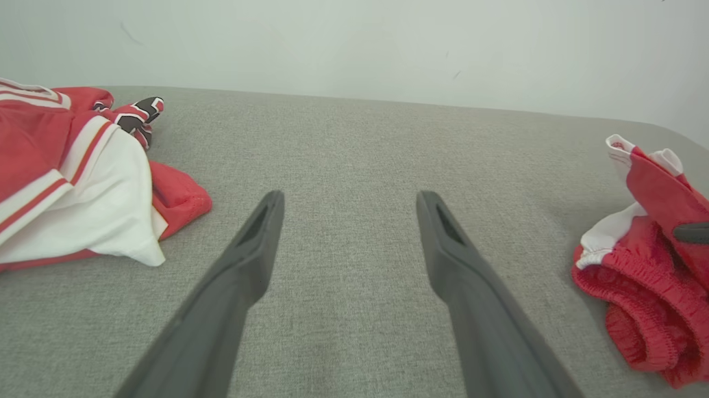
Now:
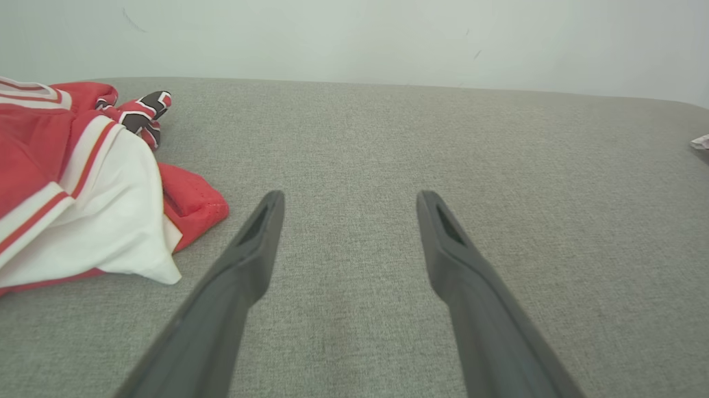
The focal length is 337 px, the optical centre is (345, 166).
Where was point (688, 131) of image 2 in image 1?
[647, 149]
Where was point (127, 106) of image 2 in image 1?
[123, 109]
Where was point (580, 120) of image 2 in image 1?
[545, 136]
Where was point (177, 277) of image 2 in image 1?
[161, 260]
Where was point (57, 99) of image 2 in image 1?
[58, 100]
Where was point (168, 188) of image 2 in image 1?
[157, 182]
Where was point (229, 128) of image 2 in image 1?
[216, 134]
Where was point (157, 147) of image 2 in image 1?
[148, 148]
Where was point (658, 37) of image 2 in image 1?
[625, 62]
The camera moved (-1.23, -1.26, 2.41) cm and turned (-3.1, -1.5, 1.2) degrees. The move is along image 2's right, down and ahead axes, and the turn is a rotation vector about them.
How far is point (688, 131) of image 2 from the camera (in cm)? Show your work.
Match in image 1: (647, 149)
Lens distortion: too large to triangulate
Depth by eye ~ 41.5 cm
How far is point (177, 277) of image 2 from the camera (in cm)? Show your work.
Match in image 1: (161, 260)
Lens distortion: small
Corrected for the turn = (161, 260) rotated by (3.1, 1.5, -1.2) degrees = (176, 243)
Disparity in y = 243 - 277 = -34 px
Pixels from centre = 243 - 166 = 77 px
Depth = (focal length * move down - pixels from centre * move ahead) / disparity = (337 * (-1.26) - 77 * 2.41) / (-34) = (-424.62 - 185.57) / (-34) = -610.19 / (-34) = 17.9 cm
